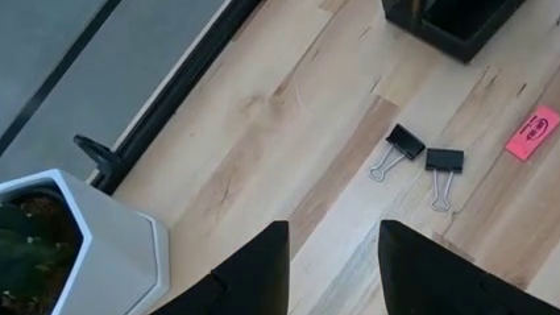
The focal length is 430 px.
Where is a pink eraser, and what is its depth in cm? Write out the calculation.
Location: (532, 133)
Endpoints: (513, 155), (553, 109)
Size in the image = √((553 − 513)² + (155 − 109)²) = 61 px
Actual size ≈ 5.4 cm
Distance = focal length × actual size ÷ size in the image = 430 × 5.4 ÷ 61 = 38.1 cm
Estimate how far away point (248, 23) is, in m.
0.513
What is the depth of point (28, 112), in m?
1.781
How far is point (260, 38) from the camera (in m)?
0.501
